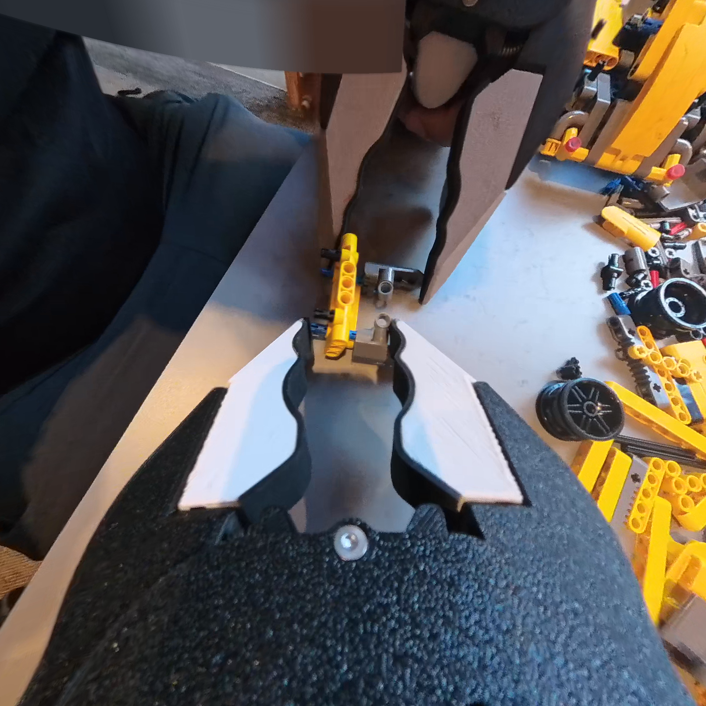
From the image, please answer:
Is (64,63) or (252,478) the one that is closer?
(252,478)

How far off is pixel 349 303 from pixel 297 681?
4.53 inches

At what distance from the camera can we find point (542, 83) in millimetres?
118

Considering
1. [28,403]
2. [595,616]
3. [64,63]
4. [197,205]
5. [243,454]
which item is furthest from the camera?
[197,205]

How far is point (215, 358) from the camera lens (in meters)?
0.155

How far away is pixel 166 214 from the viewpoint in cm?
29.6

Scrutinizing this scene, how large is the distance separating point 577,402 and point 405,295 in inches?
4.02

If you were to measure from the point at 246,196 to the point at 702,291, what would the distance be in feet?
1.230

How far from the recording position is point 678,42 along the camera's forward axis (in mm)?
149

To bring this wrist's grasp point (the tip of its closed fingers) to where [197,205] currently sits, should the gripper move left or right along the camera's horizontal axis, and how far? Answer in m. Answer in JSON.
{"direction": "left", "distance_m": 0.159}

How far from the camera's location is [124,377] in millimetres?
245

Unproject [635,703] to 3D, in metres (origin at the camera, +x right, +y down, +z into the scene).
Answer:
(0.035, 0.043, 0.036)

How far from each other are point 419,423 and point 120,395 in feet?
0.863

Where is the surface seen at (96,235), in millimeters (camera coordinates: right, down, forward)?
(-201, -92, 232)

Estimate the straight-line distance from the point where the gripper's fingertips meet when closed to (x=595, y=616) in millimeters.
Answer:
126

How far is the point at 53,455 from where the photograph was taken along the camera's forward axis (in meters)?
0.225

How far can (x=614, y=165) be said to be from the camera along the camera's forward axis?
18.5 cm

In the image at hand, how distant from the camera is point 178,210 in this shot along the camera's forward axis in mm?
298

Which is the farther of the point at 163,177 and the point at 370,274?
the point at 163,177

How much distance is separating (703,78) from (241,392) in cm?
27.3

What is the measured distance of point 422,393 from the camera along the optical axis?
0.091m

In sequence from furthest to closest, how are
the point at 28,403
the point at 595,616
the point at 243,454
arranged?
the point at 28,403
the point at 243,454
the point at 595,616

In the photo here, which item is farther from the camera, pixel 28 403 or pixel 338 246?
pixel 28 403

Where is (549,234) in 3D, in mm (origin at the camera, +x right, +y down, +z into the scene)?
(129, -78, 194)

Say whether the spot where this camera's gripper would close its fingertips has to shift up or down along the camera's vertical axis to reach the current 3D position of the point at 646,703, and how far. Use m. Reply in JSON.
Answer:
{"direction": "down", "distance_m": 0.057}

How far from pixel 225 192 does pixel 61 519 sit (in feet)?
1.062

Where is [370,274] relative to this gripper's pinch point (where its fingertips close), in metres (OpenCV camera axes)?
(0.009, -0.026, 0.001)
